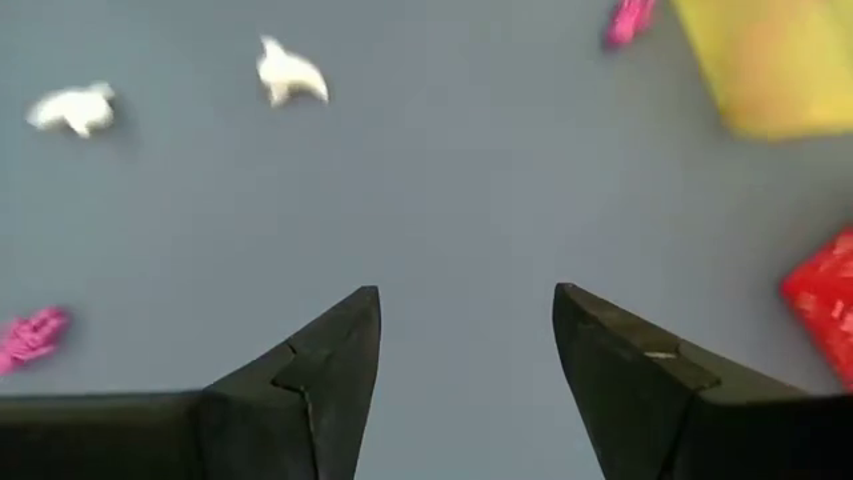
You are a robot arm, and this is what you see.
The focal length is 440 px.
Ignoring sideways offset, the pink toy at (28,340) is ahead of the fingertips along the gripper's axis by 0.065 m.
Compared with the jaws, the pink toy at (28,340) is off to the left.
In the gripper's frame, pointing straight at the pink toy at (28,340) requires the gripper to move down.
